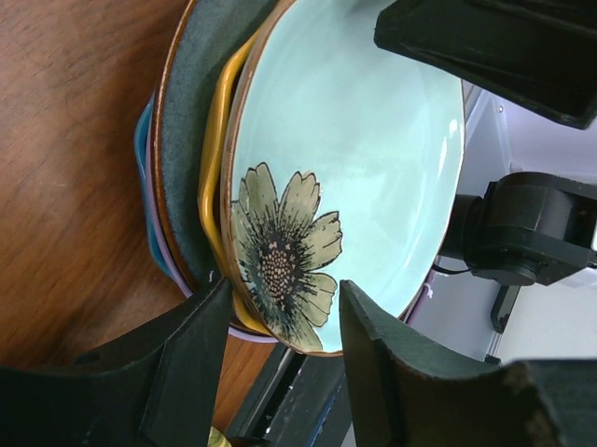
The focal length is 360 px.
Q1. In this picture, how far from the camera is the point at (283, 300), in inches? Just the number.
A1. 6.7

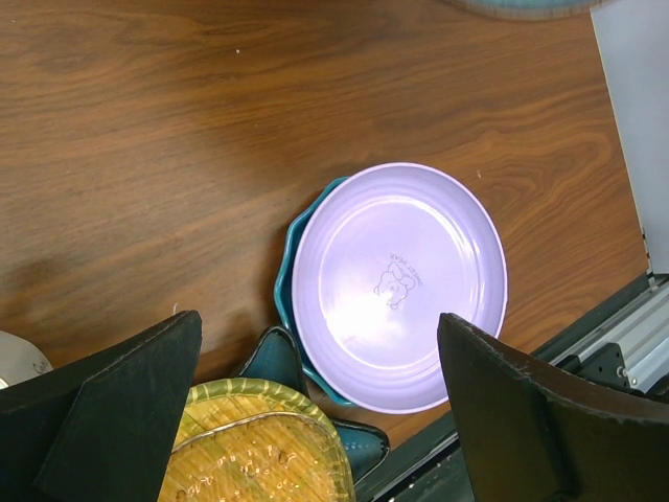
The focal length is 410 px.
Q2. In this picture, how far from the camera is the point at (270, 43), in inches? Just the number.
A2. 12.7

